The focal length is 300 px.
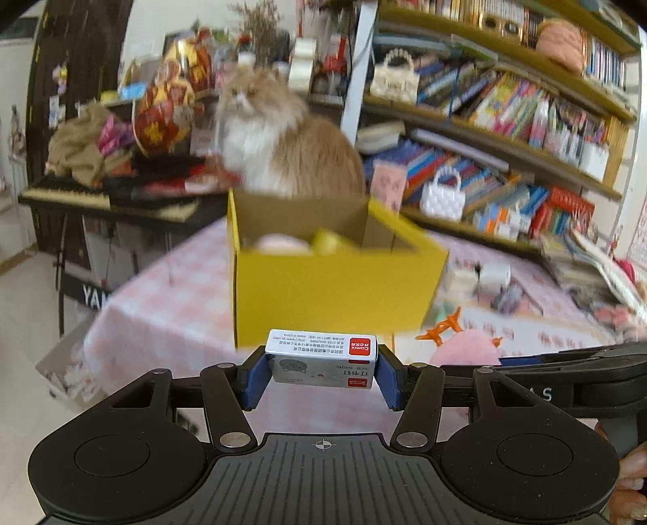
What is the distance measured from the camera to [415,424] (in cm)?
6.6

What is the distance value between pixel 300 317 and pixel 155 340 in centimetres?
19.0

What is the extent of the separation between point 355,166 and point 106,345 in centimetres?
55.8

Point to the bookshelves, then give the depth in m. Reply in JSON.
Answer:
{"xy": [526, 121], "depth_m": 0.663}

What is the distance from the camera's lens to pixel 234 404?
0.250 ft

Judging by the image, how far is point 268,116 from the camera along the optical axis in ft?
1.68

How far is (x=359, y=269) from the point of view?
0.986 feet

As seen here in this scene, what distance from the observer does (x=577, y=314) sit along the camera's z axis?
519mm

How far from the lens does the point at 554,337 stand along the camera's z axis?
16.78 inches

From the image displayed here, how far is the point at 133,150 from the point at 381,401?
1.07 m

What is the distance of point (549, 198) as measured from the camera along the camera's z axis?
0.77m

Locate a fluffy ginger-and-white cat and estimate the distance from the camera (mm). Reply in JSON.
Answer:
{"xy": [279, 137], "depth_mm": 532}

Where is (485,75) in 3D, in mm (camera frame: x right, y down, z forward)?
(459, -581, 627)

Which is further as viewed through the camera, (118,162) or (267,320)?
(118,162)

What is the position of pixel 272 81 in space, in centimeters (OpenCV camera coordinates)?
(-10.1, -37.7, 48.3)

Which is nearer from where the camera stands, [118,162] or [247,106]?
[247,106]

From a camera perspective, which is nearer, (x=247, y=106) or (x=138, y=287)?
(x=138, y=287)

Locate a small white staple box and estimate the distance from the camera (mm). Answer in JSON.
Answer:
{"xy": [322, 358], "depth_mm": 131}

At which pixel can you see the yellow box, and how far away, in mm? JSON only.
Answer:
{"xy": [336, 291], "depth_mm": 306}

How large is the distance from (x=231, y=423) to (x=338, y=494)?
34 mm

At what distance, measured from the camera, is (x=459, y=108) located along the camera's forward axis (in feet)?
2.33
